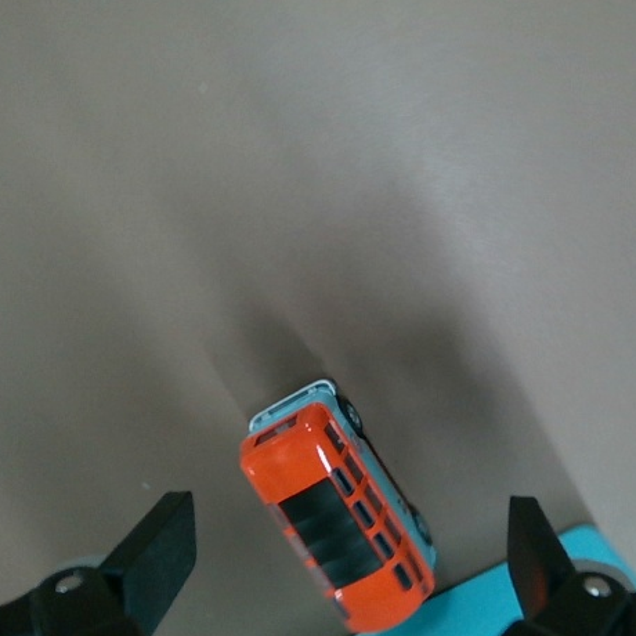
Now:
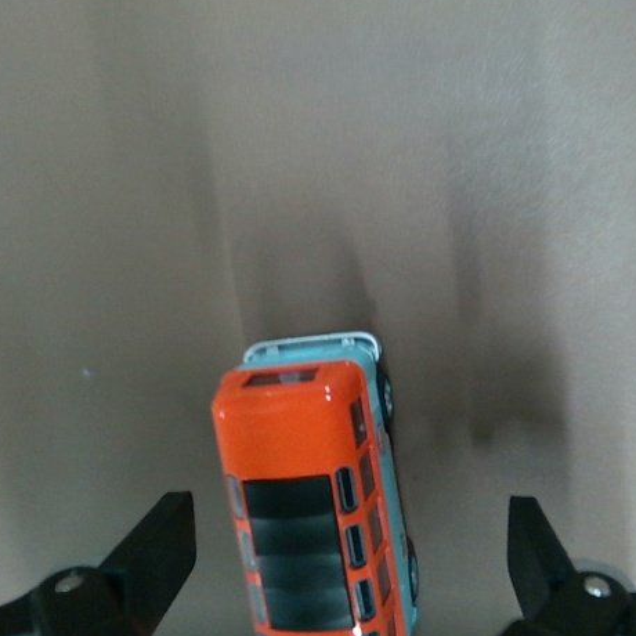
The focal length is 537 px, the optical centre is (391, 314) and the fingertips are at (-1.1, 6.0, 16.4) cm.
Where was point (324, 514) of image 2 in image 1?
[334, 501]
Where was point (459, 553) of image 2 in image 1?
[447, 499]
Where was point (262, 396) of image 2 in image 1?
[268, 446]
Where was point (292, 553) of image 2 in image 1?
[326, 535]
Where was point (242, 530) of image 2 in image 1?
[290, 535]
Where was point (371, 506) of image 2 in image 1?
[364, 486]
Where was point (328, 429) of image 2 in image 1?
[316, 449]
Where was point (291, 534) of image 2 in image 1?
[320, 523]
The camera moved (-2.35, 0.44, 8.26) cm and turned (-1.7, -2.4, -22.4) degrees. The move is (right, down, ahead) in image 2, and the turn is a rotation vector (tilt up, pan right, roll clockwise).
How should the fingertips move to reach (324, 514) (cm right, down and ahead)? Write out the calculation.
Same point in image 1: (334, 501)
Lens distortion: small
With the camera's turn undone = (334, 501) rotated by (1.7, 2.4, 22.4) degrees = (294, 452)
Disparity in y = 452 − 514 = -62 px
Pixels from centre = 452 − 314 = 138 px
Depth = (focal length × move down − pixels from centre × move ahead) / disparity = (537 × 0.44 − 138 × 8.26) / (-62) = (236.28 − 1139.88) / (-62) = -903.6 / (-62) = 14.6 cm
Right of the camera = (x − centre x) × depth / focal length = (324 − 391) × 14.6 / 537 = -1.8 cm
Down from the camera = (y − centre y) × depth / focal length = (514 − 314) × 14.6 / 537 = 5.4 cm
From the fingertips = (right, down, depth) − fingertips = (-1.8, 5.4, 14.6) − (-1.1, 6.0, 16.4) = (-0.7, -0.6, -1.8) cm
Would closing now pinch that exact spot? yes
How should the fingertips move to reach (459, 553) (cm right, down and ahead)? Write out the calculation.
Same point in image 1: (447, 499)
Lens distortion: small
With the camera's turn undone = (447, 499) rotated by (1.7, 2.4, 22.4) degrees = (397, 494)
Disparity in x = 397 − 459 = -62 px
Pixels from centre = 397 − 391 = 6 px
Depth = (focal length × move right − pixels from centre × move ahead) / disparity = (537 × (-2.35) − 6 × 8.26) / (-62) = (-1261.95 − 49.56) / (-62) = -1311.51 / (-62) = 21.2 cm
Right of the camera = (x − centre x) × depth / focal length = (459 − 391) × 21.2 / 537 = 2.7 cm
Down from the camera = (y − centre y) × depth / focal length = (553 − 314) × 21.2 / 537 = 9.4 cm
From the fingertips = (right, down, depth) − fingertips = (2.7, 9.4, 21.2) − (-1.1, 6.0, 16.4) = (3.8, 3.4, 4.8) cm
Would closing now pinch that exact spot? no
